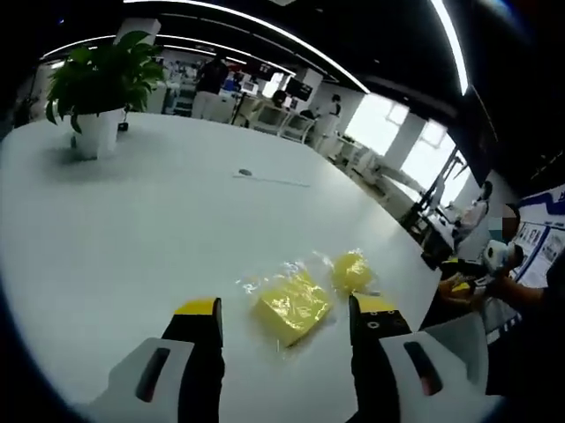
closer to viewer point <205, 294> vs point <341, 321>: point <205, 294>
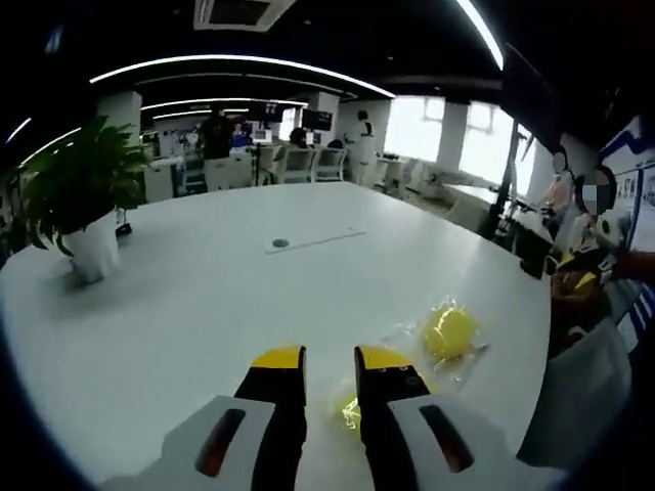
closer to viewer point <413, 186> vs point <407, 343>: point <407, 343>
